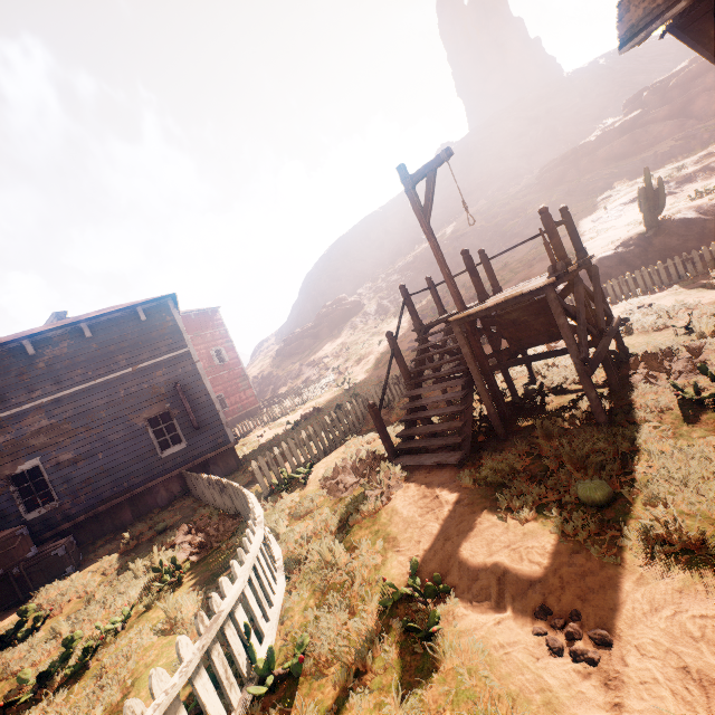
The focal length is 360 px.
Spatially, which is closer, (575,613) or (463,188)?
(575,613)

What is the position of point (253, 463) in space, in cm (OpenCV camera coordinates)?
(-263, 266, 900)

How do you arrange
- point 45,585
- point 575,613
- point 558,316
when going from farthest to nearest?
point 45,585
point 558,316
point 575,613

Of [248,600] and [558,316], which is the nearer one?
[248,600]

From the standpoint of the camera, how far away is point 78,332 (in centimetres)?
1244

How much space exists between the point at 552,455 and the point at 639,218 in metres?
22.3

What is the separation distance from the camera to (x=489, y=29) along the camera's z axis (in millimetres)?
67250

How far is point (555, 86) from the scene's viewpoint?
195 feet

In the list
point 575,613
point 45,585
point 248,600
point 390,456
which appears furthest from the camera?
point 45,585

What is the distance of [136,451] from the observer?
12.6m

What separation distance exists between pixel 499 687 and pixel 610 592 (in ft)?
3.99

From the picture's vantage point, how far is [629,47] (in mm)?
4738

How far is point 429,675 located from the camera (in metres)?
2.89

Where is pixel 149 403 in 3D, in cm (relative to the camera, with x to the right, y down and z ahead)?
(-757, 168, 1299)

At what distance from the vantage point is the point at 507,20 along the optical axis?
66.1m

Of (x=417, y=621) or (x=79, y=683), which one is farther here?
(x=79, y=683)

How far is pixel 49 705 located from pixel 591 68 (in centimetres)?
8441

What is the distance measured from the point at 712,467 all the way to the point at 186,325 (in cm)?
3377

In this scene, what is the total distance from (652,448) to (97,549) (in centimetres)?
1390

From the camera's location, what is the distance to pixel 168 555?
8.05 metres

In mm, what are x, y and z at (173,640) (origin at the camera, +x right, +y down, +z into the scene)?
(-2492, 3840, 4848)

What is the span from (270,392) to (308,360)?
22.3 feet

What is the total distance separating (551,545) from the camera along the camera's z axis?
3.65 metres
